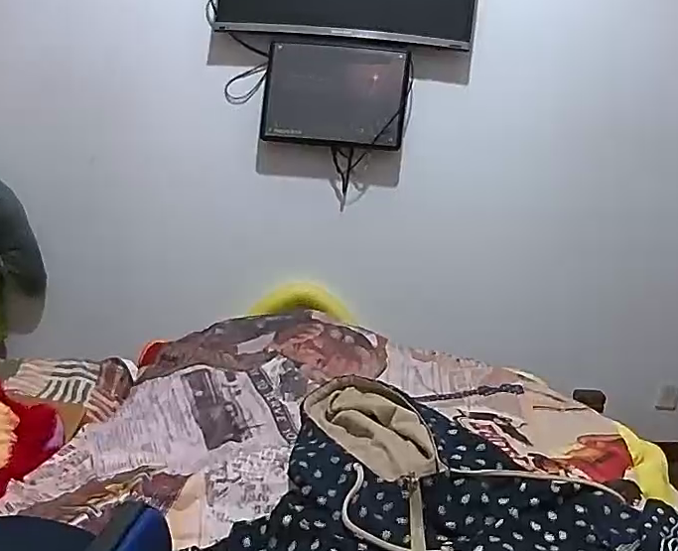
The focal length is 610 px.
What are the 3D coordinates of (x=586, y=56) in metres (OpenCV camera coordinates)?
(0.732, -0.692, 1.677)

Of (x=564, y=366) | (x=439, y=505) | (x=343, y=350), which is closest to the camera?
(x=439, y=505)

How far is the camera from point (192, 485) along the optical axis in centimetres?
65.8

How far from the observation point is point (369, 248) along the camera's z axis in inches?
71.29

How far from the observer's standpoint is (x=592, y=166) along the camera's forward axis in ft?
5.713

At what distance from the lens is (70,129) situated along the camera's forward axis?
68.77 inches

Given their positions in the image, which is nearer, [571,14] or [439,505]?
[439,505]

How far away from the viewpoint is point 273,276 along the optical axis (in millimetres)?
1830

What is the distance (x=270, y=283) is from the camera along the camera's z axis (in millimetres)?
1834

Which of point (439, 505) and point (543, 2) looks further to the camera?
point (543, 2)

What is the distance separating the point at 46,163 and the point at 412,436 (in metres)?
1.587

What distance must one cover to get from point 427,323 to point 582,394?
0.693m

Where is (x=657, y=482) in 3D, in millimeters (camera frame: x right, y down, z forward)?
(429, 278, 711)

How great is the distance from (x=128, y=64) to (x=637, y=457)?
1698mm

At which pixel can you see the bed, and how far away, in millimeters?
(234, 411), 867 millimeters

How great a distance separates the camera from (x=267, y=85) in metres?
1.657

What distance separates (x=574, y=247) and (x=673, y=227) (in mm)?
362

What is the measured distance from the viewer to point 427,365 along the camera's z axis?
1050 millimetres
